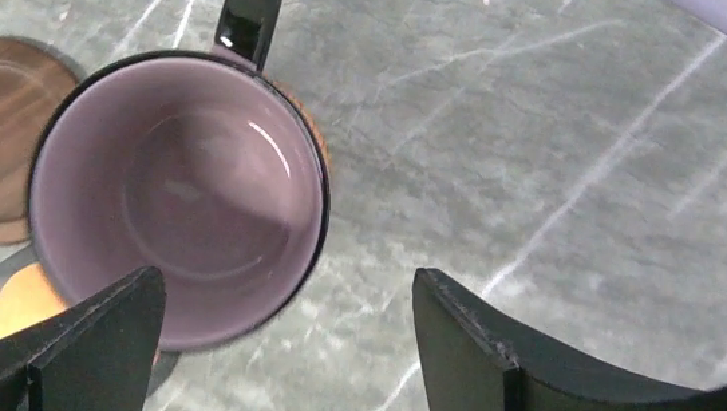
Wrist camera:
Compute the depth of pixel (x=330, y=48) in camera coordinates. I need it in m. No need to be exact. Number only. 0.26
Which one is closer to the lens, pixel (x=218, y=153) or pixel (x=422, y=151), in this image? pixel (x=218, y=153)
From the camera, how far is pixel (x=608, y=127), in m? No need to be exact. Number only. 0.28
From where this photo was taken, how far away is pixel (x=621, y=261), in m? No need to be exact. Number only. 0.29
Check which of pixel (x=581, y=8) and pixel (x=6, y=42) is farther from the camera. pixel (x=581, y=8)
So how far is pixel (x=6, y=42) from pixel (x=621, y=261), in m? No need to be exact. Number only. 0.30
